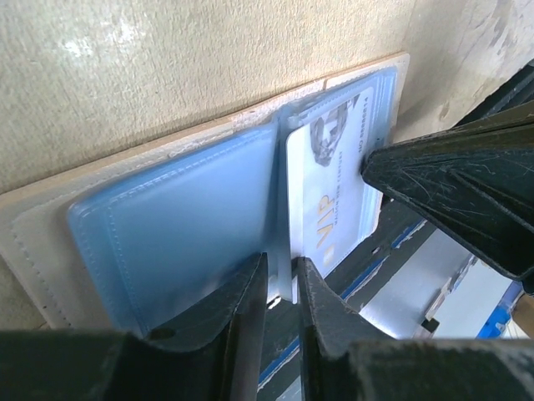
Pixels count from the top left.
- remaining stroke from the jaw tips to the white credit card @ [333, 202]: 2.7 centimeters.
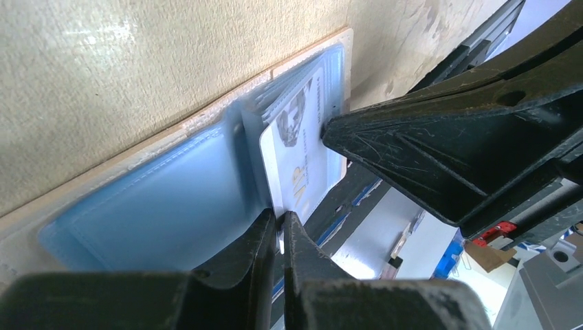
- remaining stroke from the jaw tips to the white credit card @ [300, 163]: 1.8 centimeters.
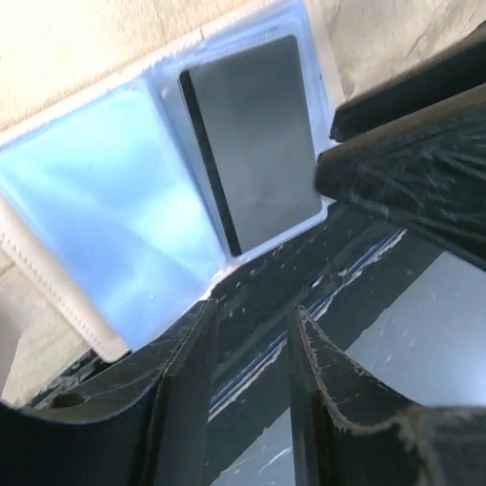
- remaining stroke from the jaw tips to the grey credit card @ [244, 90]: 8.6 centimeters.
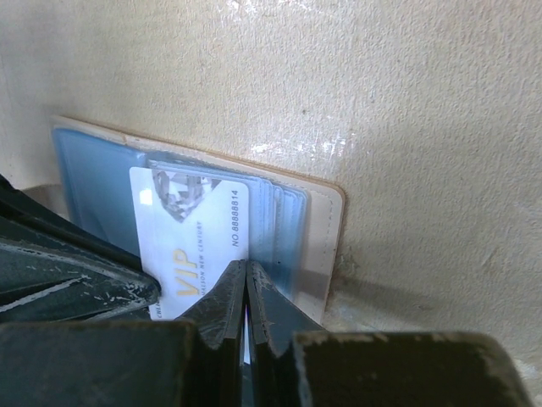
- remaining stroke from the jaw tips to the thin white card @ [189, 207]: 2.0 centimeters.
